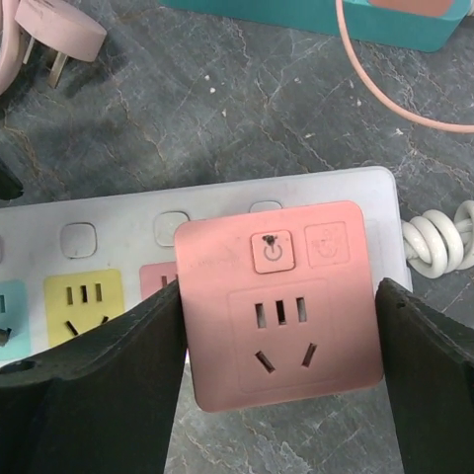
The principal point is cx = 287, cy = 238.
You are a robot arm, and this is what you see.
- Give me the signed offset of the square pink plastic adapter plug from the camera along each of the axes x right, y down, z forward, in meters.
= (-0.002, 0.031, 0.130)
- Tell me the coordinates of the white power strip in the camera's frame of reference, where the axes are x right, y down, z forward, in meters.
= (-0.118, 0.000, 0.186)
